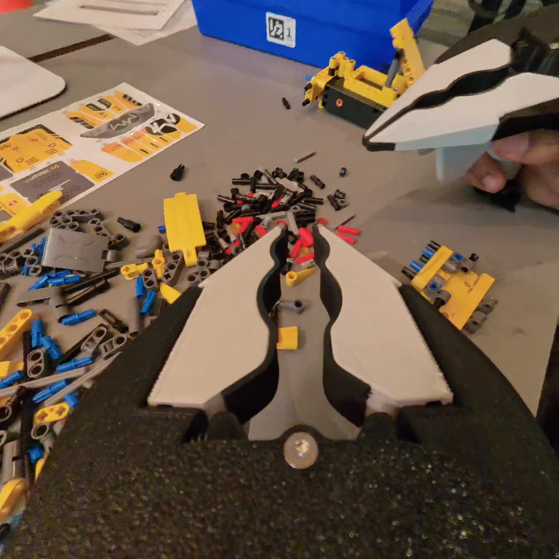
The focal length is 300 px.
**So how far away from us is the small yellow subassembly seen at column 449, row 284 in this picture, in centimeters? Format: JSON**
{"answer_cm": 19.6}

**How far into the scene is the sticker sheet seen at column 61, row 148, counting from the camera, in centimeters? Format: JSON**
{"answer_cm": 28.1}

**Tell me how far it is between the surface at column 402, row 33 and the small yellow subassembly seen at column 449, row 284. Report lengths in centimeters. Format: JSON**
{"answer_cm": 22.0}

**Looking at this photo, is the grey table seen at column 240, row 102 or the surface at column 522, row 369 farther from where the picture was taken? Format: JSON**
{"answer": "grey table seen at column 240, row 102"}

**What's the range from the camera to the surface at column 20, row 6, in centimeters? Format: JSON**
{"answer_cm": 186.6}

**What's the distance from my viewpoint to the surface at column 290, row 241, in centimeters? Format: JSON**
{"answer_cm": 22.1}

**delta depth the surface at column 402, row 33 vs the surface at column 124, row 364, in centimeters? Format: JSON**
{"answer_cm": 16.0}

